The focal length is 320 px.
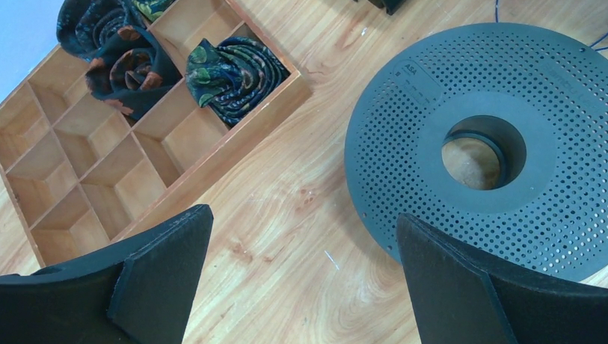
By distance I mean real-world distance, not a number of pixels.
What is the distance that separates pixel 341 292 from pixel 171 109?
0.262 m

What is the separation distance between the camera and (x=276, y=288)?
1.051 feet

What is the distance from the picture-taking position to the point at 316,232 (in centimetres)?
31.8

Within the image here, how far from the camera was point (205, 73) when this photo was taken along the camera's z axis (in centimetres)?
30.5

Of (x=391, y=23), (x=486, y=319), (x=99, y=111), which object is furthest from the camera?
(x=99, y=111)

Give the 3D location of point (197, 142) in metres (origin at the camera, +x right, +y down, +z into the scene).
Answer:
(-0.123, -0.034, 0.371)

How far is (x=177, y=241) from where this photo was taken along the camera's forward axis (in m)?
0.112

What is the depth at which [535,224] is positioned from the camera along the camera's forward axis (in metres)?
0.211

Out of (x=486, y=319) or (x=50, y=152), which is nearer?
(x=486, y=319)

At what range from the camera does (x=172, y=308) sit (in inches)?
4.26

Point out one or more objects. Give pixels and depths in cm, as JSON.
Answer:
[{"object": "grey spool", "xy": [416, 90], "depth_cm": 24.8}]

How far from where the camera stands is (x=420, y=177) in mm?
236

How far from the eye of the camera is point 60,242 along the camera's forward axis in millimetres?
380

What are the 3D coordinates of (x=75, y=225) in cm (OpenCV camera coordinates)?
(-28.6, 6.7, 40.0)

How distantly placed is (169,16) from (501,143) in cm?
36.2

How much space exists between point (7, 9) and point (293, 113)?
0.396 m

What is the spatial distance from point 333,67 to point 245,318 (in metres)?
0.274

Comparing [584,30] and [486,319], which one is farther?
[584,30]
